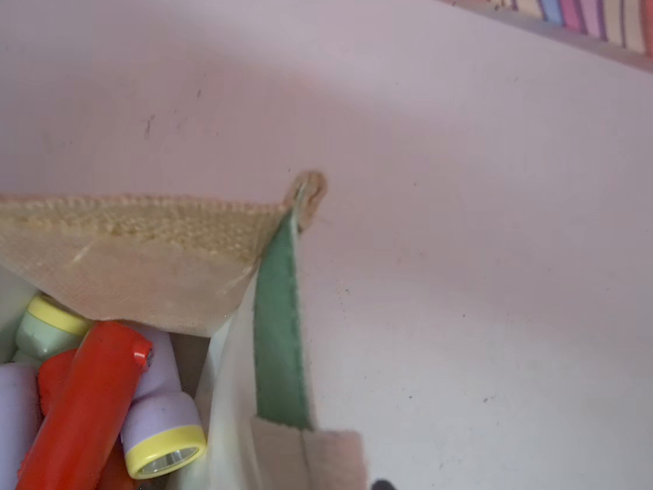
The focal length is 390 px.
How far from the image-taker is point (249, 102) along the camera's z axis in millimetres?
352

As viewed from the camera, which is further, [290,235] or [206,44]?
[206,44]

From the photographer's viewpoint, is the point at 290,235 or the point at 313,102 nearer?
the point at 290,235

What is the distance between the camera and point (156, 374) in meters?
0.209

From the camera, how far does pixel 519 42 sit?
404mm

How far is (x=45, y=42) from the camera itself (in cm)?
34.0

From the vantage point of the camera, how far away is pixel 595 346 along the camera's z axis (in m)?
0.329

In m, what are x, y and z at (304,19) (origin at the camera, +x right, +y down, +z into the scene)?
(-0.024, -0.194, 0.385)

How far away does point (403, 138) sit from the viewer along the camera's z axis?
361 millimetres

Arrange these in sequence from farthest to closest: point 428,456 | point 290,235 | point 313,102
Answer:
point 313,102
point 428,456
point 290,235

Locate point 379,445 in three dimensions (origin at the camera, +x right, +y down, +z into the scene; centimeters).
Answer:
(3.6, 13.4, 28.0)

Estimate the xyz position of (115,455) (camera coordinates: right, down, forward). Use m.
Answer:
(-0.115, 0.107, 0.191)

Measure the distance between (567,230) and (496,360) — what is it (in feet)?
0.394

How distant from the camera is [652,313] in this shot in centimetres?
34.4

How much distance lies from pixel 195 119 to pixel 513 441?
34.3 centimetres

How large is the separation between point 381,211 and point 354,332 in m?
0.096

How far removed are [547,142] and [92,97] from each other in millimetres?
396

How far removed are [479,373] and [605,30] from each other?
0.327m

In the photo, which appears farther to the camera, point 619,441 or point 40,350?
point 619,441

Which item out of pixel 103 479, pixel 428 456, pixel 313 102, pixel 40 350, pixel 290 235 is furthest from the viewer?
pixel 313 102

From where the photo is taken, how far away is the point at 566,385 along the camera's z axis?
1.036 feet

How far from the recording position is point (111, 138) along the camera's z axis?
322 millimetres

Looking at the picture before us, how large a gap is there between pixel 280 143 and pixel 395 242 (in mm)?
124
